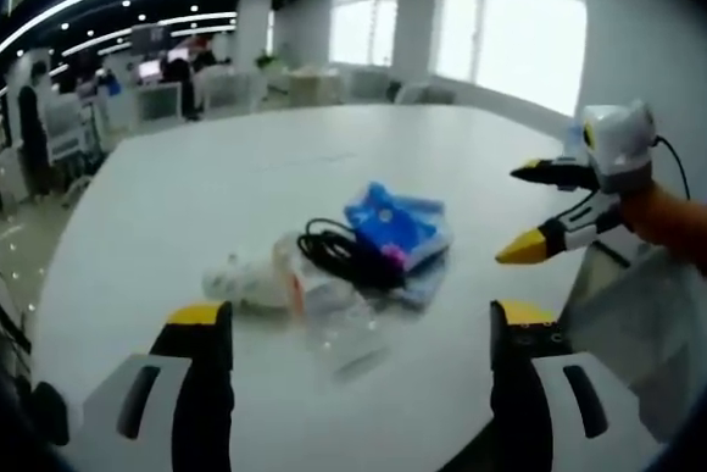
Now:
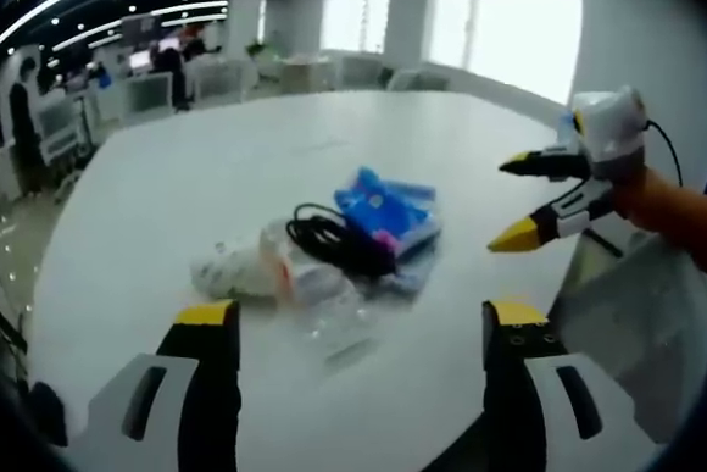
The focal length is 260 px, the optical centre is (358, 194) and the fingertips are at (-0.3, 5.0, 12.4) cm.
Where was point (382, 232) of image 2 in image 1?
[391, 246]
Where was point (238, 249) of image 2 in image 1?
[251, 261]
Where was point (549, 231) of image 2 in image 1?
[556, 243]
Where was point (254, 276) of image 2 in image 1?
[266, 288]
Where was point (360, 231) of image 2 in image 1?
[370, 245]
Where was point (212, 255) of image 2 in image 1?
[225, 267]
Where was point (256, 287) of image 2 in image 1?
[268, 299]
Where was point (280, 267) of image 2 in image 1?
[291, 281]
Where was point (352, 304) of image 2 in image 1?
[363, 317]
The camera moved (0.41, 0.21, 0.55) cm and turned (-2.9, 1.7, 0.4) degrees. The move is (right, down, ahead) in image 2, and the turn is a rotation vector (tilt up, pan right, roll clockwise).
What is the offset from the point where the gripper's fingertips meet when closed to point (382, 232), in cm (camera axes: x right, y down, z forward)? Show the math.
Match in image 1: (391, 246)
Lens distortion: small
Without the rotation = (391, 246) rotated by (2.9, -1.7, -0.4) degrees = (383, 232)
Shift in x = 383 - 382 = 1 px, too small to triangulate
Depth ≈ 31.1 cm
Right of the camera = (x - centre x) · depth / focal length = (382 - 358) · 31.1 / 260 = 2.9 cm
Down from the camera = (y - centre y) · depth / focal length = (232 - 194) · 31.1 / 260 = 4.5 cm
Offset = (right, down, depth) - fingertips = (2.9, 4.5, 31.1) - (-0.3, 5.0, 12.4) = (3.2, -0.5, 18.7) cm
Would closing now pinch that exact spot? no
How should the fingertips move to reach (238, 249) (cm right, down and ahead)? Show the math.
Match in image 1: (251, 261)
Lens distortion: small
Without the rotation = (251, 261) rotated by (2.9, -1.7, -0.4) degrees = (244, 249)
Shift in x = 244 - 238 = 6 px, too small to triangulate
Depth ≈ 22.0 cm
Right of the camera ≈ -11.3 cm
Down from the camera ≈ 5.2 cm
Offset = (right, down, depth) - fingertips = (-11.3, 5.2, 22.0) - (-0.3, 5.0, 12.4) = (-11.0, 0.2, 9.6) cm
Would closing now pinch that exact spot? no
